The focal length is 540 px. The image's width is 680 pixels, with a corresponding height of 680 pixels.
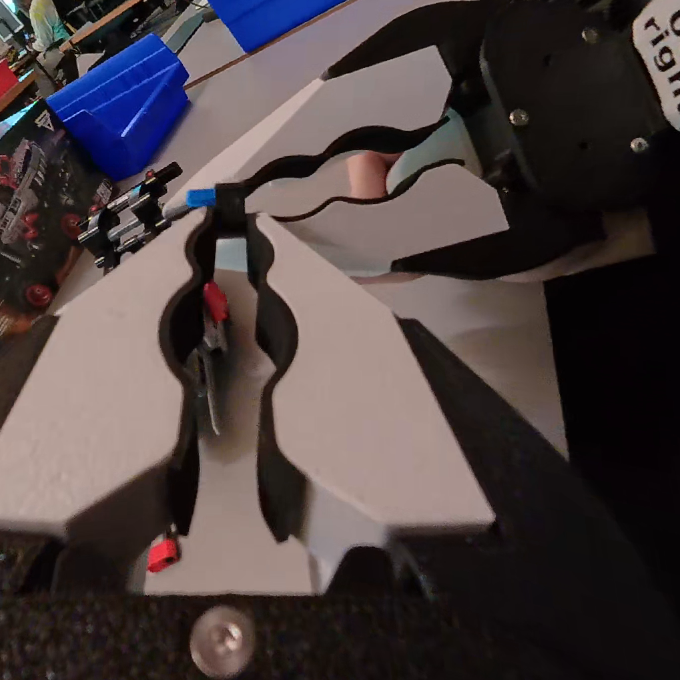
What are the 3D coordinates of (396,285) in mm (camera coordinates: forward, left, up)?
(307, -28, 33)

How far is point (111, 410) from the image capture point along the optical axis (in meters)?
0.075

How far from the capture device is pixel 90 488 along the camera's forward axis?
0.213 ft

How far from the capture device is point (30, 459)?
0.067m

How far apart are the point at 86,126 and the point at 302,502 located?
0.625m

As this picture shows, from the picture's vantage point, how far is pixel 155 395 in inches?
3.09

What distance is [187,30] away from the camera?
1085mm

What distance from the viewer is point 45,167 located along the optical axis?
50.4 cm

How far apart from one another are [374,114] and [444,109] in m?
0.023

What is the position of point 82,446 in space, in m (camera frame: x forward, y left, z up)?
(0.070, 0.035, -0.014)

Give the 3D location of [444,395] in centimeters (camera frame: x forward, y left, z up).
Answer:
(8.8, -1.4, -0.7)

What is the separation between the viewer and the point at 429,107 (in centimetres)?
17.1

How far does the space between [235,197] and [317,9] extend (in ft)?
2.236

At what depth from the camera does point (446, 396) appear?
0.288 ft

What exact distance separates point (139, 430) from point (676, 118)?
0.637ft

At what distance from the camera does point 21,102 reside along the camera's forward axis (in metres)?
2.060
